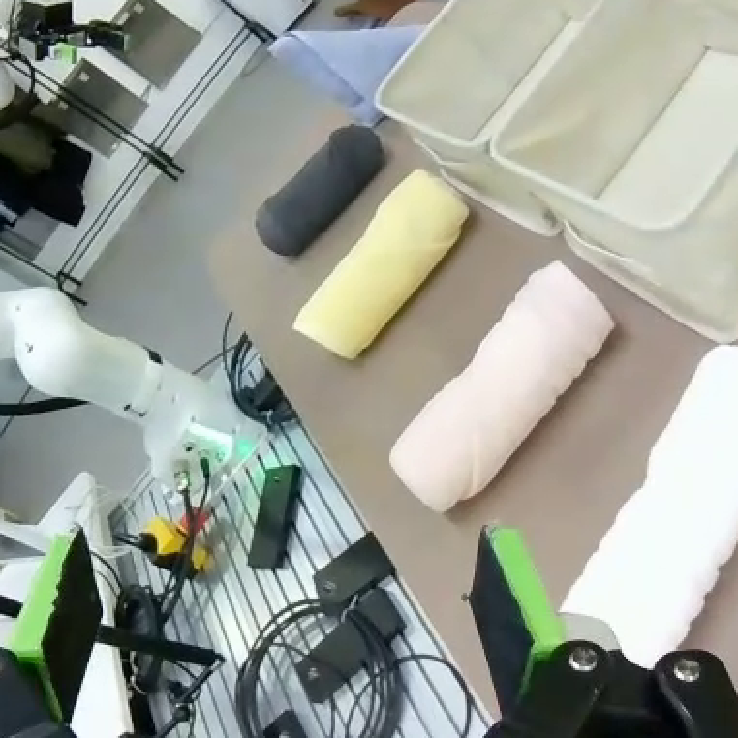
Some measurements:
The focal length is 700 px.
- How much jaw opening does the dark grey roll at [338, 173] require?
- 7.8 cm.
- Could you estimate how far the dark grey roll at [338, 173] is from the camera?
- 90.5 cm.
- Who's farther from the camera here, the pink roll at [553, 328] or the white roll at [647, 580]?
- The pink roll.
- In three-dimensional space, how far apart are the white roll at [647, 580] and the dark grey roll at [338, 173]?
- 67.3 cm.
